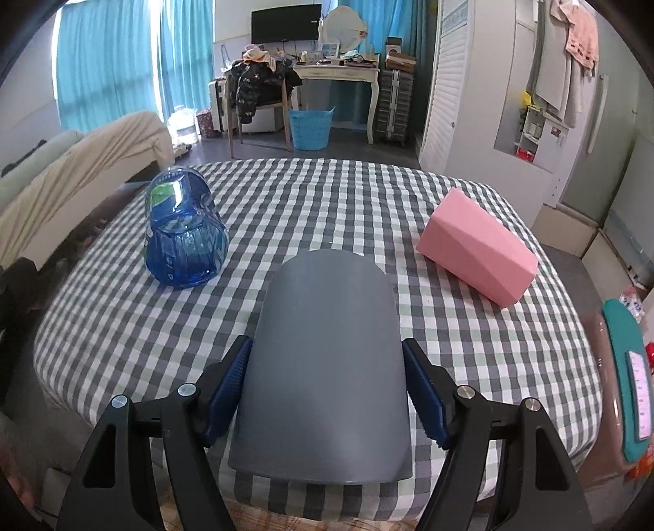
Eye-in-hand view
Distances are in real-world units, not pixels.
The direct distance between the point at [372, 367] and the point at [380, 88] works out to 227.4cm.
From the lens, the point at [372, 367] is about 8.0cm away.
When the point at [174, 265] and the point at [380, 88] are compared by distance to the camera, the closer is the point at [174, 265].
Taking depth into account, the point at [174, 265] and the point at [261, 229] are 9.9cm apart.
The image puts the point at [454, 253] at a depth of 17.7cm.
